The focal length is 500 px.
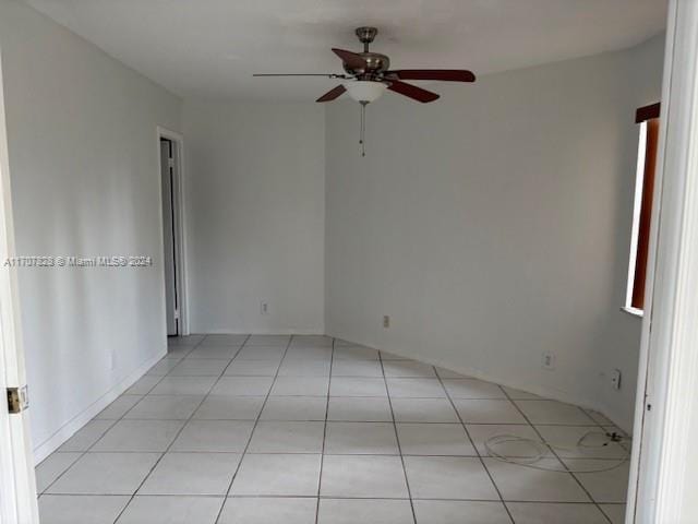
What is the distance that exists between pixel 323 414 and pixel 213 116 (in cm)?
334

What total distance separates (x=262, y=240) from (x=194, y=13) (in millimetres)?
2879

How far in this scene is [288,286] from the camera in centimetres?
539

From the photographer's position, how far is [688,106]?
996 millimetres

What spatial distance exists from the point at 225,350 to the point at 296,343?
0.72 m

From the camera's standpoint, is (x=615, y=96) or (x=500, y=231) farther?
(x=500, y=231)

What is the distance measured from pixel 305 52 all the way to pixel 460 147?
1493mm

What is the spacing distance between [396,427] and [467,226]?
1756 millimetres

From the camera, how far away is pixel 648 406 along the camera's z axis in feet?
3.67

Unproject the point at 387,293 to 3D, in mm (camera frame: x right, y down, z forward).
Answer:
(372, 299, 4777)

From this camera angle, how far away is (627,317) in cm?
313

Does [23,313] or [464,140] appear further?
[464,140]

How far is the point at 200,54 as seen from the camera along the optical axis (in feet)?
11.3

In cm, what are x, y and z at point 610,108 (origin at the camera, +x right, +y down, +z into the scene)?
(170, -100, 324)

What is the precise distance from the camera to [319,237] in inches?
210

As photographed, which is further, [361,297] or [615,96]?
[361,297]

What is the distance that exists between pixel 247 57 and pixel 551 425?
3253 mm

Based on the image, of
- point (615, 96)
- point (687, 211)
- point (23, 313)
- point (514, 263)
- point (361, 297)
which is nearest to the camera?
point (687, 211)

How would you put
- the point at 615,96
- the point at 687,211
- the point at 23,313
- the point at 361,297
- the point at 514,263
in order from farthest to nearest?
the point at 361,297 > the point at 514,263 > the point at 615,96 > the point at 23,313 > the point at 687,211

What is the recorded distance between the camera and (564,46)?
10.3 feet

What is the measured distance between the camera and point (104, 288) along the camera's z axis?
3512 mm

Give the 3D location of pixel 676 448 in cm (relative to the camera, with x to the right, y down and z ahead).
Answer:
(70, 40, 106)

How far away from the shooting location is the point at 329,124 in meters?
5.12
